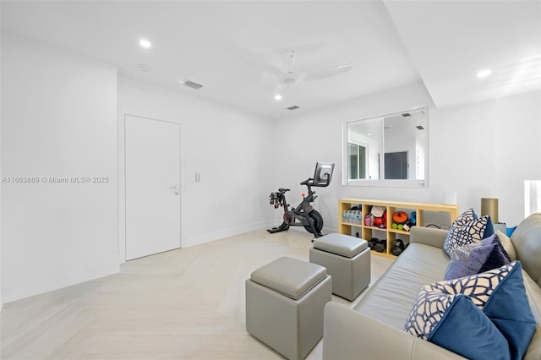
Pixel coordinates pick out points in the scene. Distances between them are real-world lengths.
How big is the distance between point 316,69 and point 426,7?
5.16 ft

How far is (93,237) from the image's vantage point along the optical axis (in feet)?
9.15

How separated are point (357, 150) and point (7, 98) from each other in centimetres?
497

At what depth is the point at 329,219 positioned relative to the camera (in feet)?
15.2

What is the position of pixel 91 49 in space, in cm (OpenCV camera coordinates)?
(-206, -151, 259)

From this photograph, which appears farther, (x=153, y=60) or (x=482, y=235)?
(x=153, y=60)

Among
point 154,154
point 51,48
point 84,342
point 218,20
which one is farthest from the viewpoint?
point 154,154

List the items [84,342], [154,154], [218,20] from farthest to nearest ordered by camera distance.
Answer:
[154,154] → [218,20] → [84,342]

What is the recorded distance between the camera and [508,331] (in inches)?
30.6

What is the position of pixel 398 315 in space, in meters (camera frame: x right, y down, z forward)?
(0.75, 0.79, 1.31)

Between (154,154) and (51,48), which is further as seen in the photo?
(154,154)

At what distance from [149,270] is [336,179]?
355 cm

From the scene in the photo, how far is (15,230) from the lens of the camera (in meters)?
2.31

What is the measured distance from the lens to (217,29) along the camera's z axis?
2238 mm

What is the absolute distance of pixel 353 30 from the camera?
224cm

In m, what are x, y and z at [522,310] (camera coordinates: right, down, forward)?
(0.88, 0.45, 0.78)

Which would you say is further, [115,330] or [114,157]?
[114,157]

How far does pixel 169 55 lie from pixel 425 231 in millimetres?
3638

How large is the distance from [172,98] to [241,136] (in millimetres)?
1577

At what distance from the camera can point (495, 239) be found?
1473 millimetres

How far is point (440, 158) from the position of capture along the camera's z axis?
344 centimetres

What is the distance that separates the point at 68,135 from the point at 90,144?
0.22m

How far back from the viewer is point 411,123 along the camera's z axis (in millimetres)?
3828
